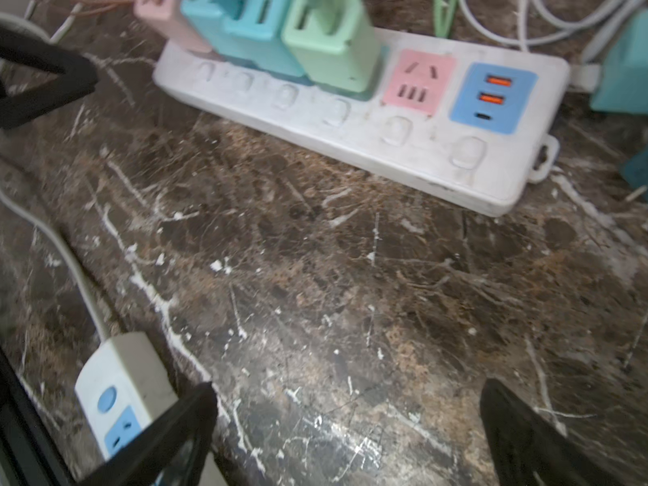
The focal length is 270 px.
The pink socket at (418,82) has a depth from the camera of 0.156 m.
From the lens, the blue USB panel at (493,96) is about 0.138 m away.
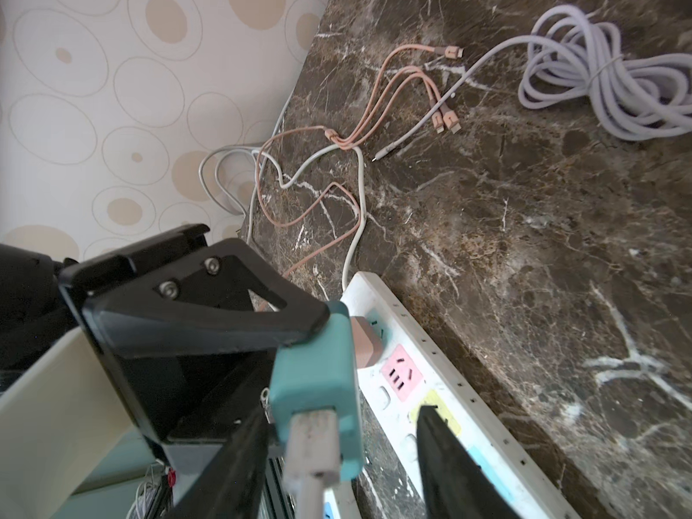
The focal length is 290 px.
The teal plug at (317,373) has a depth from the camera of 0.085 m.
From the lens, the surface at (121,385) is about 0.120 m away.
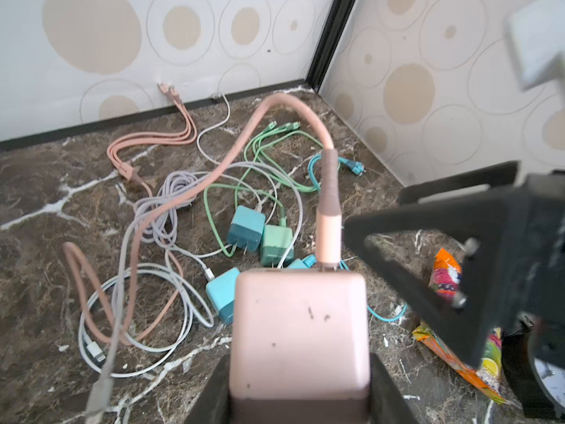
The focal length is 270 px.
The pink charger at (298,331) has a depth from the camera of 0.072 m.
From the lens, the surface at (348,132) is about 0.555 m away.
